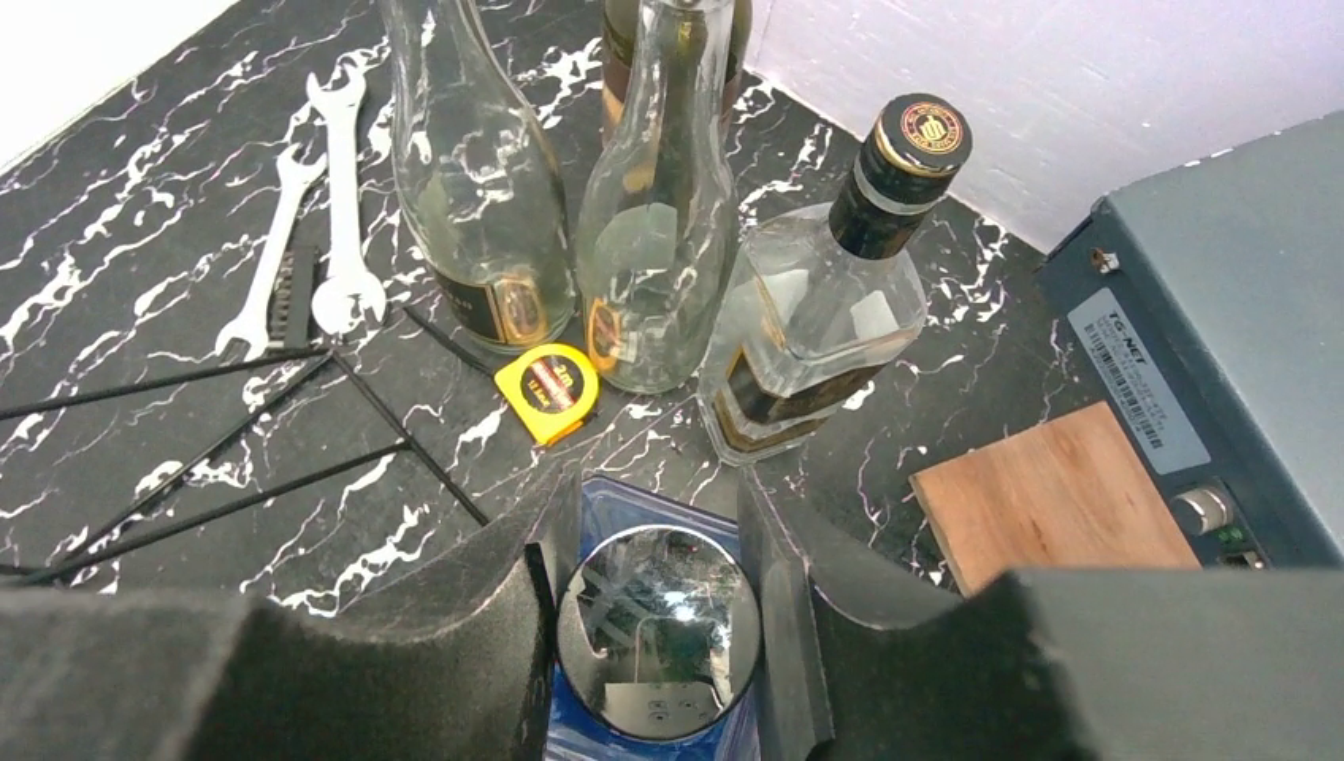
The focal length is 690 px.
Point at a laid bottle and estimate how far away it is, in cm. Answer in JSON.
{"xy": [823, 302], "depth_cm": 26.3}
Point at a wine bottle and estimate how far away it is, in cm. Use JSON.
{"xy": [655, 233], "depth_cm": 29.9}
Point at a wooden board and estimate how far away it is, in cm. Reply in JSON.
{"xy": [1048, 500], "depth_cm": 44.3}
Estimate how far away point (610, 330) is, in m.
0.375
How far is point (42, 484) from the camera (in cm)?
40.8
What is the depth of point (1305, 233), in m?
0.162
